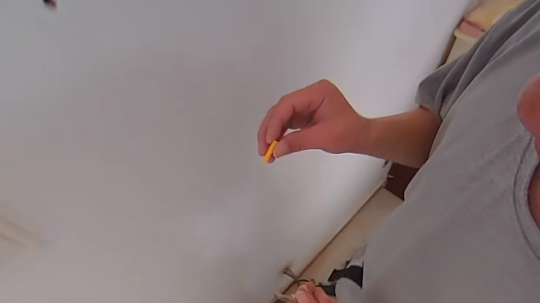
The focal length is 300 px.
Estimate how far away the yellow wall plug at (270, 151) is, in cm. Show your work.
Edges: (275, 140), (264, 162)
True size ≈ 2.8 cm
Size in pixels = sqrt((275 - 264)^2 + (162 - 140)^2) = 25 px
Depth = focal length * true size / size in pixels = 300 * 2.8 / 25 = 33.6 cm
